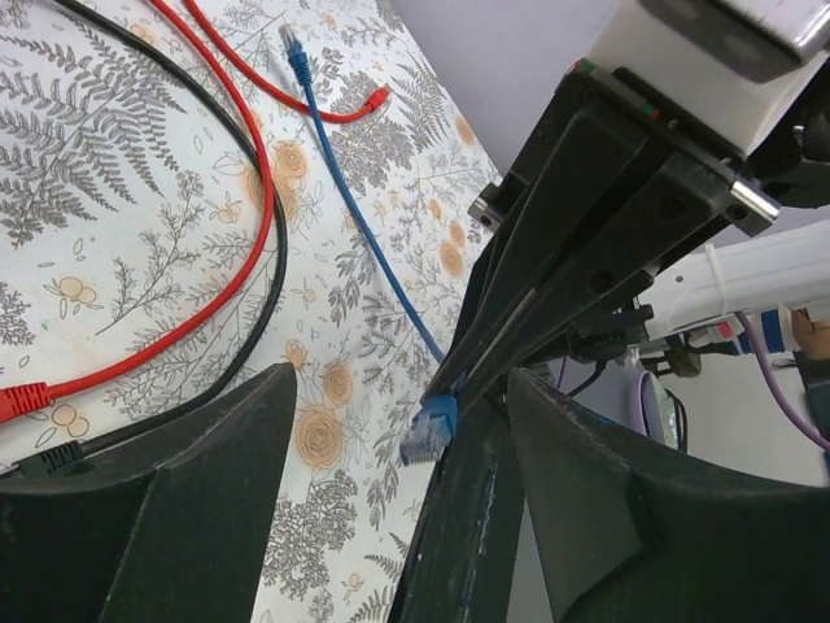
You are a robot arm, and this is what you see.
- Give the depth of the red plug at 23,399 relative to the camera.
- Roughly 20.1 cm.
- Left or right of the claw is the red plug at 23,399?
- Left.
